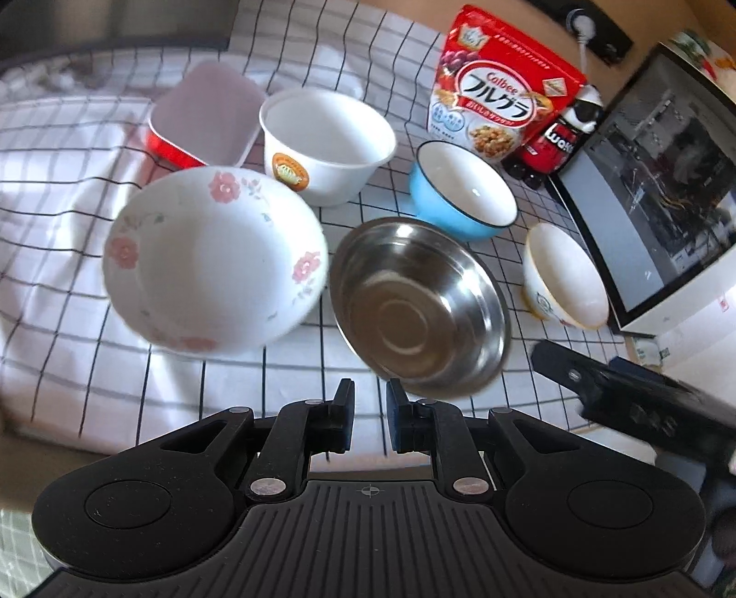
- How far from the panda bottle seen at <563, 136> is the tall white bowl seen at <326, 145>?
[A] 94 centimeters [B] 41 centimeters [C] 62 centimeters
- [B]
- For this photo, is the steel bowl seen at <418, 305> or the panda bottle seen at <563, 136> closer to the camera?
[A] the steel bowl [B] the panda bottle
- [A]
- Depth of the yellow-rimmed white bowl seen at <566, 275> minus depth of the red-and-pink lidded box seen at <204, 115>?
[A] 33 centimeters [B] 11 centimeters [C] 59 centimeters [D] 19 centimeters
- [B]
- Depth of the red cereal bag seen at <498, 87> minus depth of the floral white bowl seen at <213, 259>?
[A] 164 centimeters [B] 35 centimeters [C] 76 centimeters [D] 16 centimeters
- [D]
